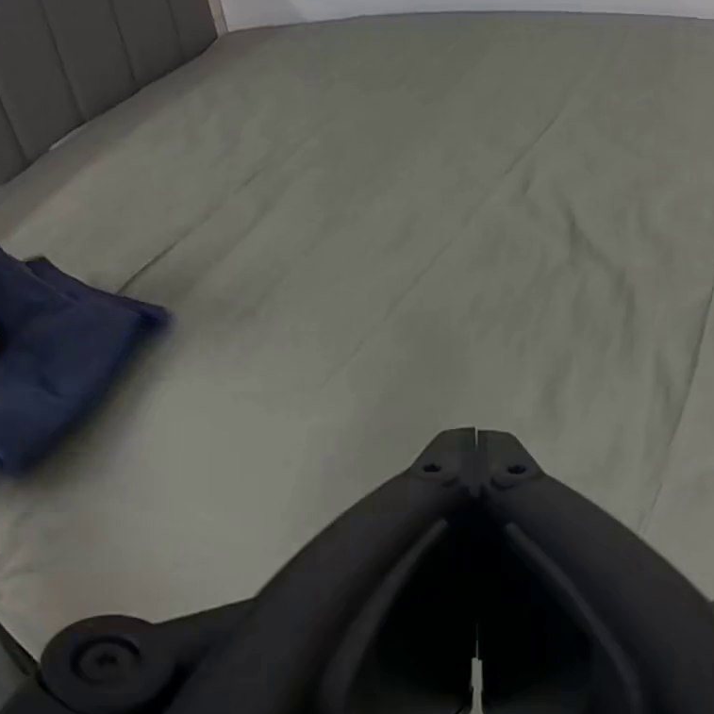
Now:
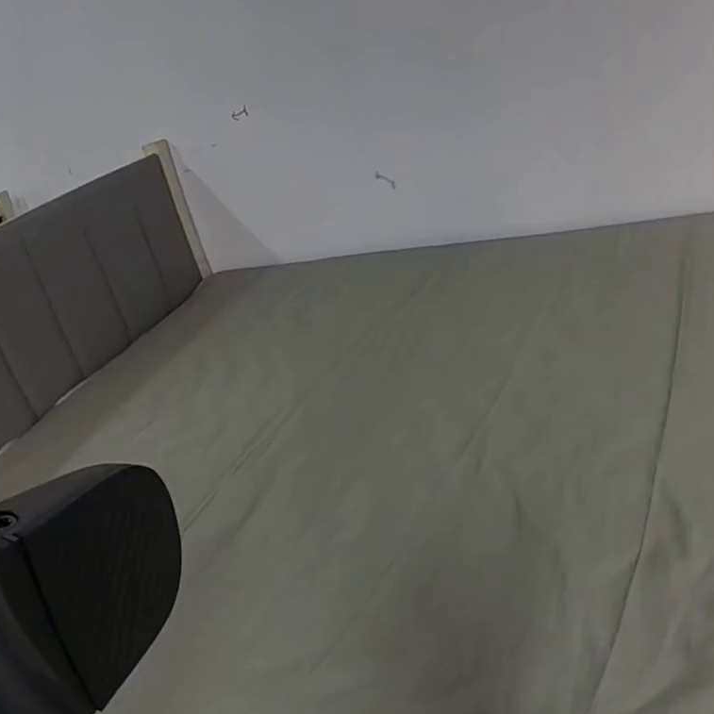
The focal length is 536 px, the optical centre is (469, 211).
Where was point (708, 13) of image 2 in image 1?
out of view
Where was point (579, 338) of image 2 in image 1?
[635, 92]
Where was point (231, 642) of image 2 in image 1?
[216, 361]
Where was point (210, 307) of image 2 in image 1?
[226, 57]
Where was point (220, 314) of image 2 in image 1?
[236, 61]
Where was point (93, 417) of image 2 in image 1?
[89, 154]
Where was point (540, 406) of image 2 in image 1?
[595, 141]
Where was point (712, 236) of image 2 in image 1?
out of view
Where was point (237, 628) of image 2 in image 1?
[225, 345]
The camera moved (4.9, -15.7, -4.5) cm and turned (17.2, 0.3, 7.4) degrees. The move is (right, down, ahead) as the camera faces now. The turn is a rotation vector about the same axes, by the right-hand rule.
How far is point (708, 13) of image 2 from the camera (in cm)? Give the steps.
Match in image 1: out of view, so can't triangulate
Depth by eye ≈ 94.7 cm
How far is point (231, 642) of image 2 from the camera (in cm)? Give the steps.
Match in image 1: (216, 361)
Lens distortion: too large to triangulate
Depth by eye ≈ 35.6 cm
